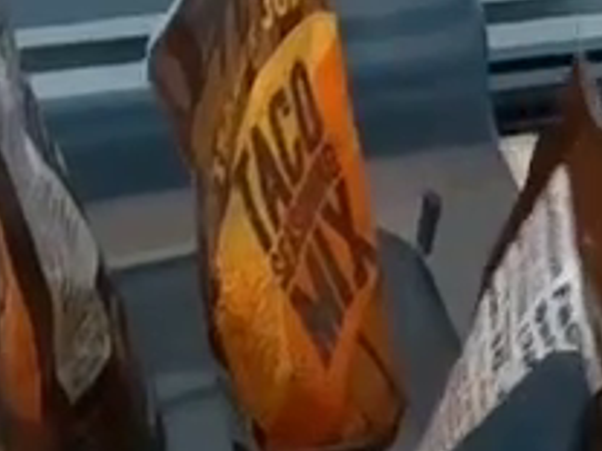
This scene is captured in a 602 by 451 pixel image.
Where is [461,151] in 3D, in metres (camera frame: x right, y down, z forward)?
(0.037, -0.017, 0.212)

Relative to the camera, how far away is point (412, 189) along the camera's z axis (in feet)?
0.734

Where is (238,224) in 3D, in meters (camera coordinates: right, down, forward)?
(-0.009, 0.000, 0.157)

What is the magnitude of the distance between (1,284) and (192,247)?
4.14 inches

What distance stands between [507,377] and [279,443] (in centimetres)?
8.4

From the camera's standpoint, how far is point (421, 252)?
0.786 feet

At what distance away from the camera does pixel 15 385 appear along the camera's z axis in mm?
162

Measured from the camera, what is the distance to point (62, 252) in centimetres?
16.0

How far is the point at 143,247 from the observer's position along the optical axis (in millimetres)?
255

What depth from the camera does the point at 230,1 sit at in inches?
6.05

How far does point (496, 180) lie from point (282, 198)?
0.227 feet

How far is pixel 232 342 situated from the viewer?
6.37 inches

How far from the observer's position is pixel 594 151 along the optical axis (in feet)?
0.338

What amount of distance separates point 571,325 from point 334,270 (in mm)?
82

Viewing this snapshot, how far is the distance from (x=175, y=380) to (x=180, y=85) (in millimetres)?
95

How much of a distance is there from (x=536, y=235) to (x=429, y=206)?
117 millimetres

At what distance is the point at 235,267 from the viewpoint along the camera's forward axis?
0.158 m

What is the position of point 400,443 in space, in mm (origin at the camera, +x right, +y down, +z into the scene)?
(23, 49, 211)
